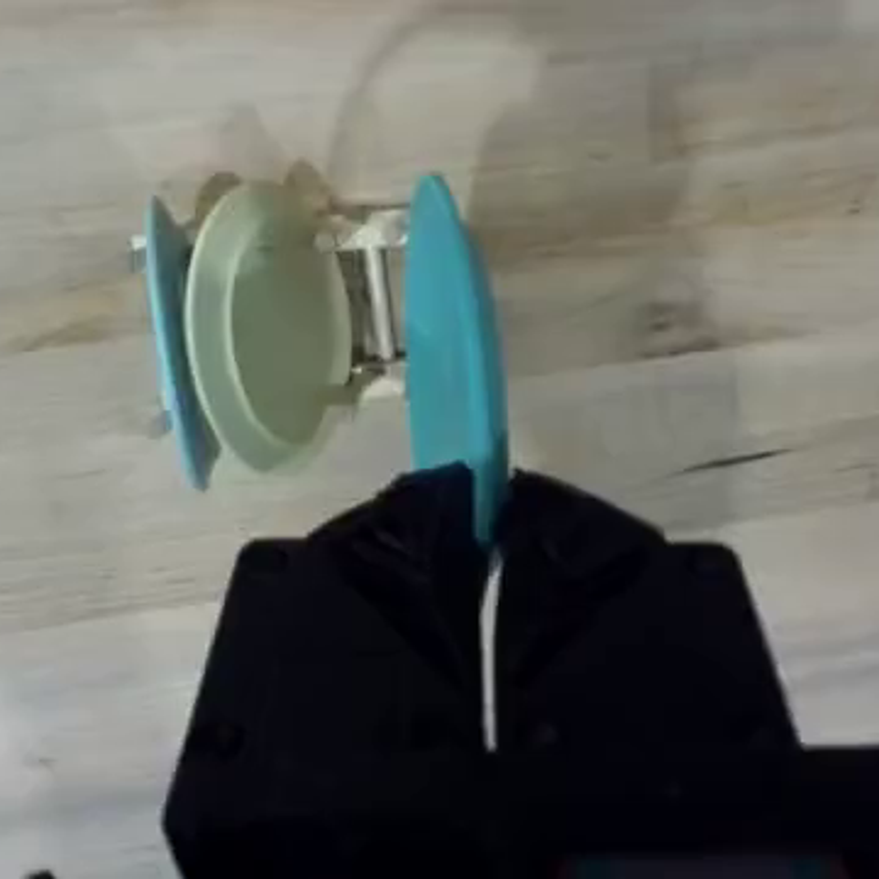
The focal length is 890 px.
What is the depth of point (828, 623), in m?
0.473
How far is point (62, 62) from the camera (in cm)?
37.8
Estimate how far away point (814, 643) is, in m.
0.476
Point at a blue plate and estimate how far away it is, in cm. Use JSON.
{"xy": [162, 233], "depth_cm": 31.3}
